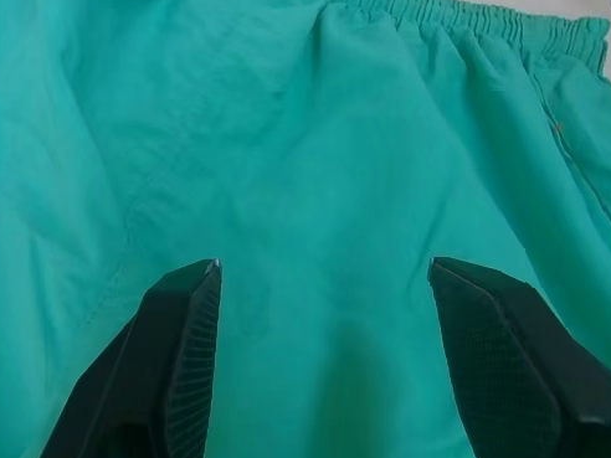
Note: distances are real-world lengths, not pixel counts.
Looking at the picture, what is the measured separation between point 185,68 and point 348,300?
0.324ft

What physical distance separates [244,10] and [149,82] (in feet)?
0.166

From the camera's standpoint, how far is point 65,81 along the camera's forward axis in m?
0.158

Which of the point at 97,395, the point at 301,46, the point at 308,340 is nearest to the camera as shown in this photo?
the point at 97,395

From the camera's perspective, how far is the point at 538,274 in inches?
6.63

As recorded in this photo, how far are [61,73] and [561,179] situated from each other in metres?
0.173

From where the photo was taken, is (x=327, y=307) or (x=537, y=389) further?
(x=327, y=307)

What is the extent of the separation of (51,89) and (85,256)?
0.199 ft

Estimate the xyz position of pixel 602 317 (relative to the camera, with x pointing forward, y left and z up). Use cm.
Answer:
(15.3, -9.1, -2.7)

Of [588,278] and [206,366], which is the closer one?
[206,366]

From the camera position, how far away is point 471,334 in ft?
0.273

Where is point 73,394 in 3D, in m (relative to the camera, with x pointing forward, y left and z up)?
(0.064, 0.031, -0.022)

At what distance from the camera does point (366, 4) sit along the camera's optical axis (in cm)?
21.8

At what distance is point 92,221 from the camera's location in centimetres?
13.9

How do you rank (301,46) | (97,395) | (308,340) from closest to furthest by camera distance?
(97,395) → (308,340) → (301,46)

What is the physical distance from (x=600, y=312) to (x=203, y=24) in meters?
0.166

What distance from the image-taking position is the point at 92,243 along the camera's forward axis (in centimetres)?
13.6

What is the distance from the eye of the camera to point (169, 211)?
0.145 m

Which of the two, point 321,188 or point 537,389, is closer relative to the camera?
point 537,389

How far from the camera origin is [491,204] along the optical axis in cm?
16.2

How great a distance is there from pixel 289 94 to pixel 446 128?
0.183 ft

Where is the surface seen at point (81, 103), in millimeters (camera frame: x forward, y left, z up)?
(158, 74, 41)

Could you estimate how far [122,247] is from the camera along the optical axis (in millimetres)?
138
